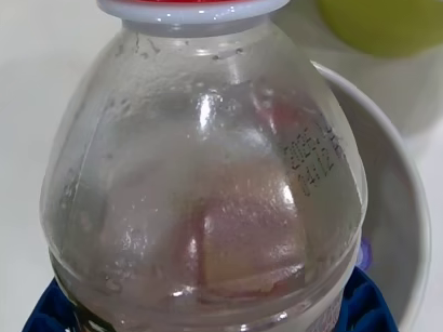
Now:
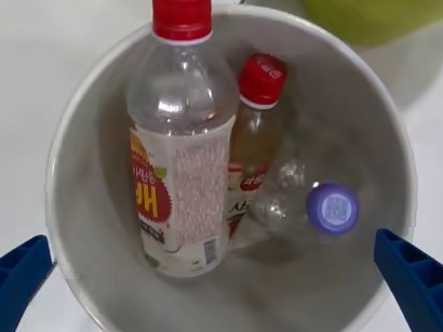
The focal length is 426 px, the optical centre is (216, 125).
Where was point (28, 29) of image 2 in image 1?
[49, 49]
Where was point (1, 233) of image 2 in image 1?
[28, 248]
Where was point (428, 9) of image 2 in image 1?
out of view
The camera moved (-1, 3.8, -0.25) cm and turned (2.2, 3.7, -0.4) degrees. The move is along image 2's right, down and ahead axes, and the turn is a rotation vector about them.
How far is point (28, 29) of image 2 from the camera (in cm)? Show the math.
Same point in image 1: (49, 49)
Lens distortion: small
With the camera's turn undone = (49, 49) rotated by (-2.2, -3.7, 0.4) degrees = (18, 63)
Shift in y = 63 - 29 = 34 px
Pixels from centre = 63 - 125 = -62 px
Depth = (focal length × move down - pixels from centre × move ahead) / shift = (426 × 3.8 - (-62) × (-0.25)) / 34 = (1618.8 - 15.5) / 34 = 1603.3 / 34 = 47.2 cm
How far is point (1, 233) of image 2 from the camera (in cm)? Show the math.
Same point in image 1: (28, 248)
Lens distortion: small
With the camera's turn undone = (28, 248) rotated by (-2.2, -3.7, 0.4) degrees = (-9, 269)
Shift in y = 269 - 233 = 36 px
Pixels from centre = 269 - 125 = 144 px
Depth = (focal length × move down - pixels from centre × move ahead) / shift = (426 × 3.8 - 144 × (-0.25)) / 36 = (1618.8 - (-36)) / 36 = 1654.8 / 36 = 46.0 cm
